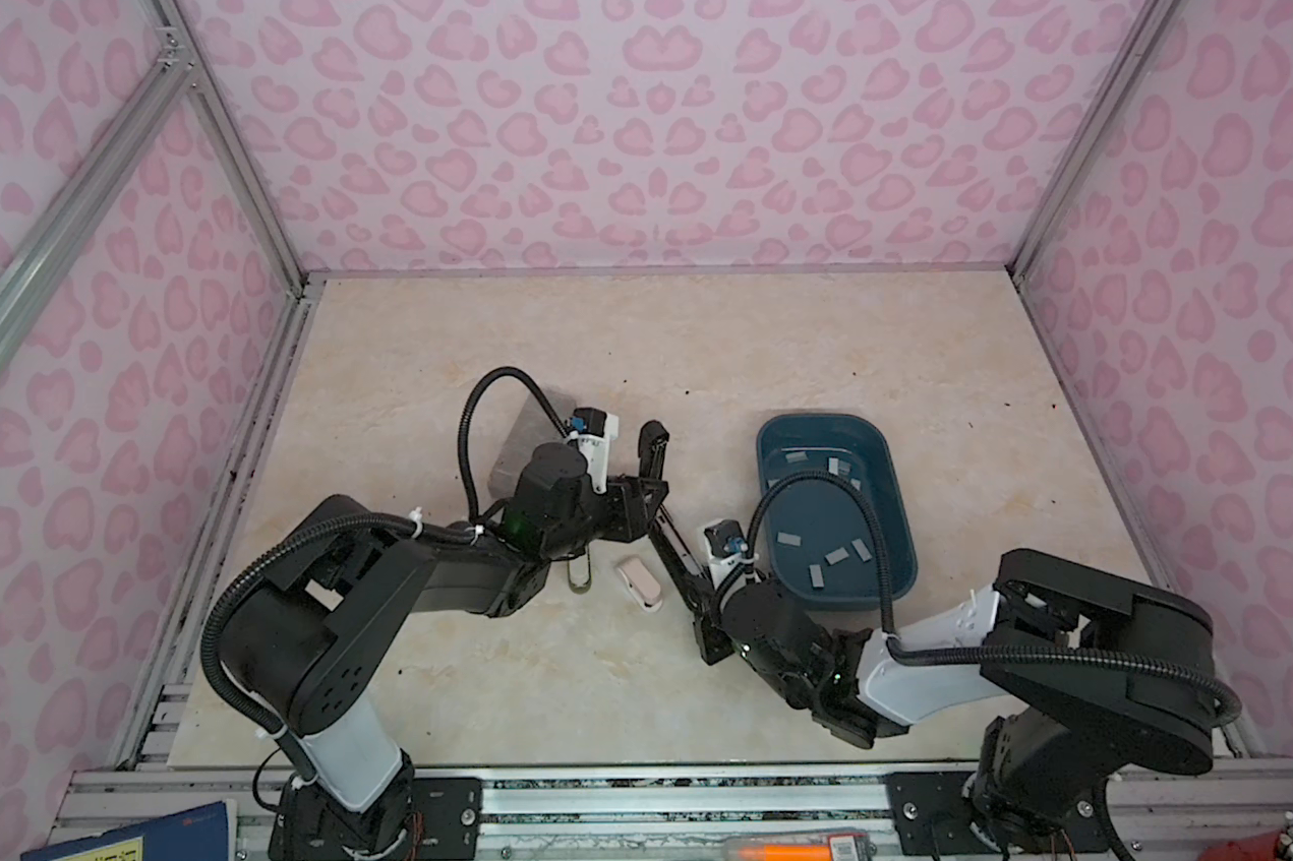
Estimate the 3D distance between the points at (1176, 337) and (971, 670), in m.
0.662
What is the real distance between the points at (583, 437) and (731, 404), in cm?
31.3
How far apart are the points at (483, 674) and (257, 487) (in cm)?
40.3
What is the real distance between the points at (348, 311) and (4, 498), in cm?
53.6
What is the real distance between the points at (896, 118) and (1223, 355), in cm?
48.7
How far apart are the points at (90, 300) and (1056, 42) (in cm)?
119.4
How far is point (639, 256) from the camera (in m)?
1.246
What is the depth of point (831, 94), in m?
1.034
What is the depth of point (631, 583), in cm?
88.3
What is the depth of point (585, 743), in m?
0.805
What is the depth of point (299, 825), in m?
0.739
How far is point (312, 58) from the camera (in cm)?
98.3
